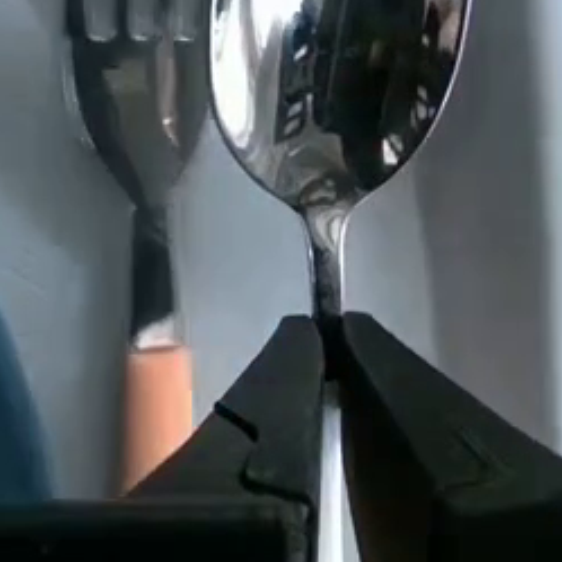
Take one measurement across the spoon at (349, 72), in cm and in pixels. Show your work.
True size ≈ 3.4 cm
Edges: (212, 60), (450, 81)
Size in pixels = sqrt((450 - 212)^2 + (81 - 60)^2) = 239 px
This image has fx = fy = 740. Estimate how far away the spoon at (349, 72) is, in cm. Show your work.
Depth = focal length * true size / size in pixels = 740 * 3.4 / 239 = 10.5 cm
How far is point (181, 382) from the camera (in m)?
0.13
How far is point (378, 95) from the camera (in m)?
0.10
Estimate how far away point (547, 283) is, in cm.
14.0
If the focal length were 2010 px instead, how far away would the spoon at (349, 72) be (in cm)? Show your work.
Depth = focal length * true size / size in pixels = 2010 * 3.4 / 239 = 28.6 cm
